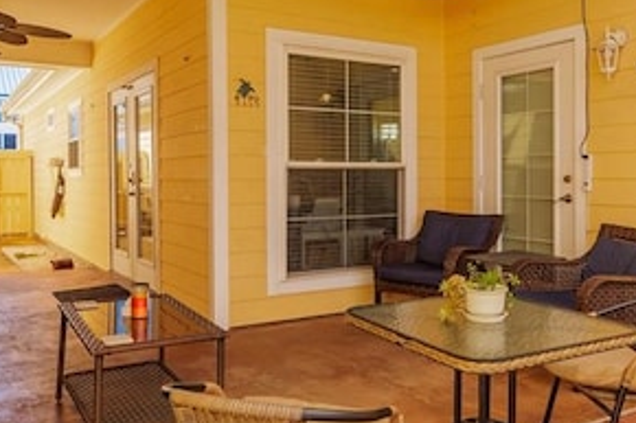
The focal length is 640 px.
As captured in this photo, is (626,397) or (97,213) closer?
(626,397)

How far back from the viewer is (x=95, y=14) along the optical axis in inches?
265

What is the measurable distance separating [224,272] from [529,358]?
10.6 feet

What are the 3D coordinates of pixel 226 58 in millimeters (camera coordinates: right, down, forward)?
(-654, -1128, 4647)

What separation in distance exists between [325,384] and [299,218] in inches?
69.3

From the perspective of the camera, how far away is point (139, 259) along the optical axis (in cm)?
666

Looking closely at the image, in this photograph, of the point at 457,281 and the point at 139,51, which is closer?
the point at 457,281

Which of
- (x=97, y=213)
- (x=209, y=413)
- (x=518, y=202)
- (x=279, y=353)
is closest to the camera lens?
(x=209, y=413)

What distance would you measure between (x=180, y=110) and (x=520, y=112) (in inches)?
108

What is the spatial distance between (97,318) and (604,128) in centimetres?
329

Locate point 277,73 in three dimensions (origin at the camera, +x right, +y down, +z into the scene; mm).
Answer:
(-301, -1063, 4847)

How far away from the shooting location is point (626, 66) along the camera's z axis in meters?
3.97

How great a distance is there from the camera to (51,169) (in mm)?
11026

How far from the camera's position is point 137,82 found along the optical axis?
6460 millimetres

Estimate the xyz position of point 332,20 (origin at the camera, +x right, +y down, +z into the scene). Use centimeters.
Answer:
(12, -154, 505)

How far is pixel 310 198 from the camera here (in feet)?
16.9

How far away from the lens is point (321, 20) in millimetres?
4997

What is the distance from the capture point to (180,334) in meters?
2.90

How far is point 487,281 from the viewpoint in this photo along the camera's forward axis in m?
2.17

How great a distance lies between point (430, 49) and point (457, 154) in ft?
3.14

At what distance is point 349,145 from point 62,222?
646 cm

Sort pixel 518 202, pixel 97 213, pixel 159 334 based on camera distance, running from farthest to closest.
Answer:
pixel 97 213 → pixel 518 202 → pixel 159 334
